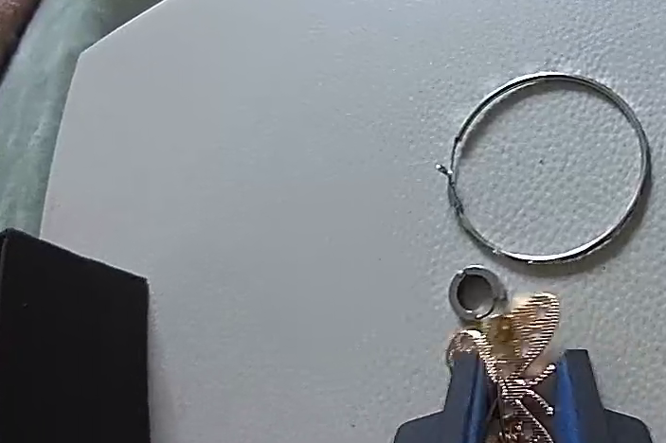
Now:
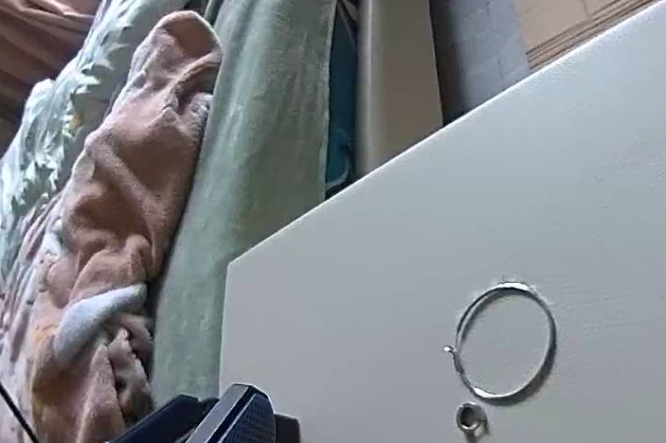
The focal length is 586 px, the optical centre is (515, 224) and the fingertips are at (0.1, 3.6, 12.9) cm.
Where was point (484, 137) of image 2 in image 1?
out of view
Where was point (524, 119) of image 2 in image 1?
out of view
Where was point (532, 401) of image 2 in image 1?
[605, 273]
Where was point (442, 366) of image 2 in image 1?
[423, 199]
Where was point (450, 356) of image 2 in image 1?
[440, 181]
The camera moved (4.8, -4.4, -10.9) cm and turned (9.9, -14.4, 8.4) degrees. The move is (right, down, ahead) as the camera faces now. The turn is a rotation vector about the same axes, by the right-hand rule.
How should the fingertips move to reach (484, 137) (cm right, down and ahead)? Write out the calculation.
In image 1: out of view, so can't triangulate
Estimated depth ≈ 30.4 cm
Right of the camera = (x − centre x) × depth / focal length = (484 − 515) × 30.4 / 586 = -1.6 cm
Down from the camera = (y − centre y) × depth / focal length = (137 − 224) × 30.4 / 586 = -4.5 cm
From the fingertips = (right, down, depth) − fingertips = (-1.6, -4.5, 30.4) − (0.1, 3.6, 12.9) = (-1.7, -8.1, 17.5) cm
Between the fingers? no
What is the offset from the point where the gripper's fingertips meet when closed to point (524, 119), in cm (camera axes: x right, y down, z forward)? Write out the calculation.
In image 1: out of view, so can't triangulate
Estimated depth ≈ 29.2 cm
Right of the camera = (x − centre x) × depth / focal length = (524 − 515) × 29.2 / 586 = 0.4 cm
Down from the camera = (y − centre y) × depth / focal length = (119 − 224) × 29.2 / 586 = -5.2 cm
From the fingertips = (right, down, depth) − fingertips = (0.4, -5.2, 29.2) − (0.1, 3.6, 12.9) = (0.3, -8.8, 16.3) cm
Between the fingers? no
